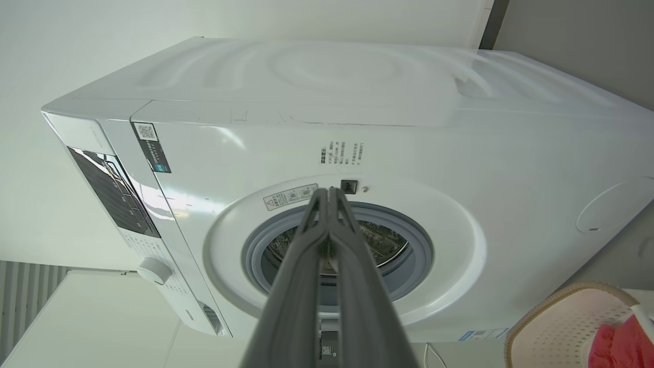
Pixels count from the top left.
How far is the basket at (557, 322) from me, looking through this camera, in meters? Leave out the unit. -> 0.422
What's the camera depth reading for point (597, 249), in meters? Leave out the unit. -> 0.416
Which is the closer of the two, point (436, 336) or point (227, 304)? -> point (227, 304)
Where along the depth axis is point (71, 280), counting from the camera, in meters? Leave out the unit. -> 1.287
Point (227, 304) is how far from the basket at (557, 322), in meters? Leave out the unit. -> 0.622
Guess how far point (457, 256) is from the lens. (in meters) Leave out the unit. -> 0.450
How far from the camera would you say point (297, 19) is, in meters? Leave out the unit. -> 0.728
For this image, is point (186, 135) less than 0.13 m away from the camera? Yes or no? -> no
